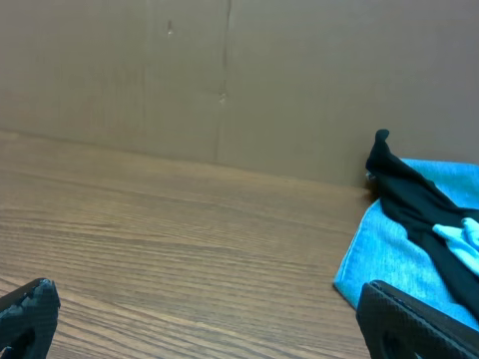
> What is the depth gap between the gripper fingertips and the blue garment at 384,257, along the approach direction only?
It's 26 centimetres.
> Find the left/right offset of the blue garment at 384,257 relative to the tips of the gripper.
Just about 22 centimetres right.
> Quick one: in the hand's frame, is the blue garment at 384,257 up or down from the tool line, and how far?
It's 19 centimetres down in the gripper's frame.
